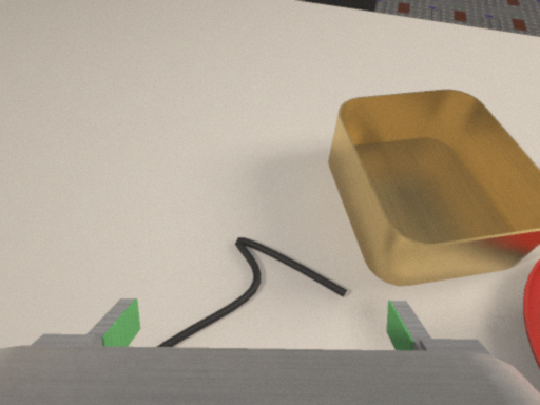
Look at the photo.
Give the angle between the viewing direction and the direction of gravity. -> ~38°.
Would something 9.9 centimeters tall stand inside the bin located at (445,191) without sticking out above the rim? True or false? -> False.
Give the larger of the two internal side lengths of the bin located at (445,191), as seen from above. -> ~14.9 centimeters.
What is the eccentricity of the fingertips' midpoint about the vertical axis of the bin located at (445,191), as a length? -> ~20.2 centimeters.
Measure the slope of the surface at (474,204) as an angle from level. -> ~0°.
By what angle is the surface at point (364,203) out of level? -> ~90°.
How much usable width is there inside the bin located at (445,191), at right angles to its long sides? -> ~12.6 centimeters.
